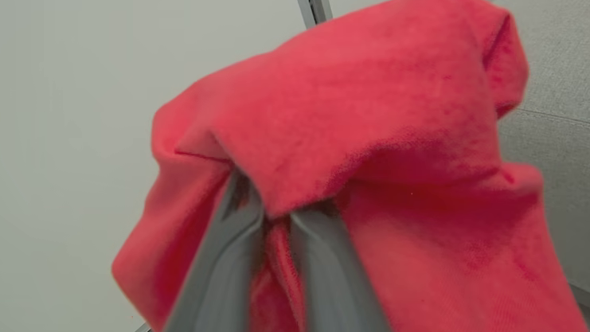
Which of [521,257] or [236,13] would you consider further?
[236,13]

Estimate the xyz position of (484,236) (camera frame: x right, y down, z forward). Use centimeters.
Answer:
(4.5, 1.6, 9.3)

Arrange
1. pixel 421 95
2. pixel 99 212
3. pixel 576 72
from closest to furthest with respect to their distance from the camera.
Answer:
1. pixel 421 95
2. pixel 576 72
3. pixel 99 212

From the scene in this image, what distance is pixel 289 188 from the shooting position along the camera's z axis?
0.076 meters

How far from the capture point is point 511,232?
0.094 m

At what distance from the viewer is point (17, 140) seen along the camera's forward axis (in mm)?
499

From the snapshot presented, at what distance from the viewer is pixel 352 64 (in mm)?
80

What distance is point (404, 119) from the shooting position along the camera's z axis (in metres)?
0.076

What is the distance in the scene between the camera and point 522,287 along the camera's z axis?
0.302 ft

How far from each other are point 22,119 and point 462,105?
0.575m

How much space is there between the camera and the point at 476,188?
0.087 metres

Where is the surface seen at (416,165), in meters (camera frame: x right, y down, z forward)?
(0.025, 0.000, 0.081)

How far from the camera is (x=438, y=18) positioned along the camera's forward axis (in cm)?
8.3

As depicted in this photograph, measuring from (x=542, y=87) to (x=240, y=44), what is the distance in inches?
17.90

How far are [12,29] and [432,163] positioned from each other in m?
0.559

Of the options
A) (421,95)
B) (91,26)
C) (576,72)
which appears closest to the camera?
(421,95)

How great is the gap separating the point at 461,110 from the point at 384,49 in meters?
0.020

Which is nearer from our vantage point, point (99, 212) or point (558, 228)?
point (558, 228)

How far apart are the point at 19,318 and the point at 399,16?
70.2cm

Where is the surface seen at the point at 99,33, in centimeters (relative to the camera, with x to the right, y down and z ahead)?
(-27.2, -18.5, 51.7)

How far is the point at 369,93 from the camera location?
0.078 metres

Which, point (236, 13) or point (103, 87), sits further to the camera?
point (236, 13)

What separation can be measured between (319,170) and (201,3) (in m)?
0.599
